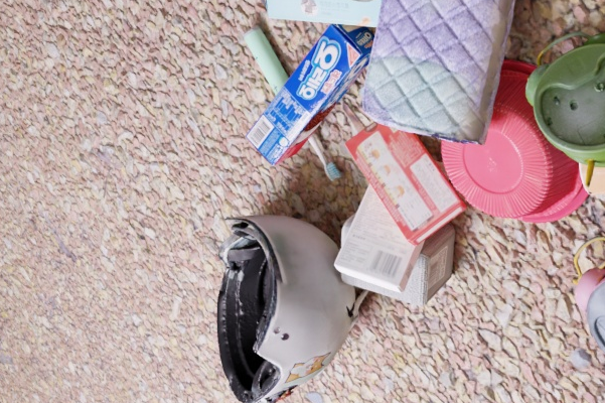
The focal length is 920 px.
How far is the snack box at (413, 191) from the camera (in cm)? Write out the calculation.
Opposite edges: (366, 128), (436, 230)
Real size ≈ 14.2 cm
Size in the image = sqrt((436 - 366)^2 + (230 - 128)^2) = 124 px
Depth = focal length * real size / size in the image = 920 * 14.2 / 124 = 105.4 cm
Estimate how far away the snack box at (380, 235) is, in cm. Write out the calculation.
Opposite edges: (379, 197), (344, 281)
Real size ≈ 10.6 cm
Size in the image = sqrt((379 - 344)^2 + (281 - 197)^2) = 91 px
Depth = focal length * real size / size in the image = 920 * 10.6 / 91 = 107.2 cm
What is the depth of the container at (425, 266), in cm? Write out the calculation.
Opposite edges: (340, 234), (455, 234)
Real size ≈ 14.0 cm
Size in the image = 455 - 340 = 115 px
Depth = focal length * real size / size in the image = 920 * 14.0 / 115 = 112.0 cm
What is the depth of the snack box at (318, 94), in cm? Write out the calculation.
Opposite edges: (259, 28), (259, 153)
Real size ≈ 15.2 cm
Size in the image = 153 - 28 = 125 px
Depth = focal length * real size / size in the image = 920 * 15.2 / 125 = 111.9 cm
